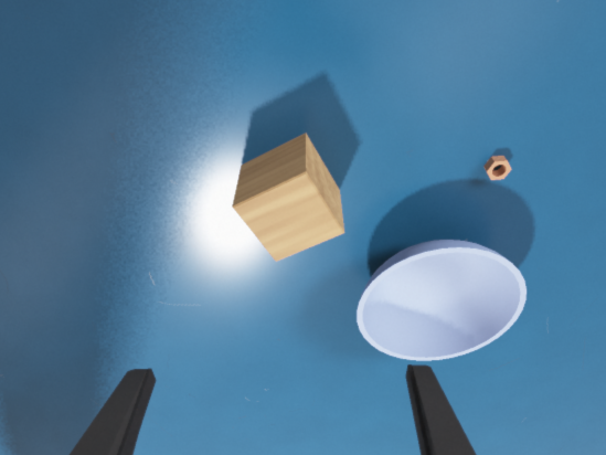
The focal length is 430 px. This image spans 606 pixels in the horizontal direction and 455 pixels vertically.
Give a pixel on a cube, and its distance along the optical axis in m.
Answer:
(288, 199), 0.171 m

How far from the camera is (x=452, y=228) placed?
22.2 cm

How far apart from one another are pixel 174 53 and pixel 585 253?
22.9 centimetres

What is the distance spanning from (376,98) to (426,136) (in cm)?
2.9

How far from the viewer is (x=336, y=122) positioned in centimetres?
18.7

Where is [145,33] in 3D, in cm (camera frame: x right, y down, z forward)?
(-5.9, -7.2, 16.6)

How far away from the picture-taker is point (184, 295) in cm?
25.3

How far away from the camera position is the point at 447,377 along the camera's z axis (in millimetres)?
306

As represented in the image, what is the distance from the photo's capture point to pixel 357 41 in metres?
0.167

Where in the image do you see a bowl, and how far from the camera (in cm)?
(440, 300), 25.1 cm

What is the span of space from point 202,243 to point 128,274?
0.049 metres

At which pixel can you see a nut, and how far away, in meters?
(500, 171), 0.199 meters

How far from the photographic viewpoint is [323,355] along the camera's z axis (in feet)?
0.949

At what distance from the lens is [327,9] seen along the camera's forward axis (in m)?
0.160

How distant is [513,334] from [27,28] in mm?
299

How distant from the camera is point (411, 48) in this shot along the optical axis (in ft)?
0.552

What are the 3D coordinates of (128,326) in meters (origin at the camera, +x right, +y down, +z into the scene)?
(-0.107, 0.061, 0.270)
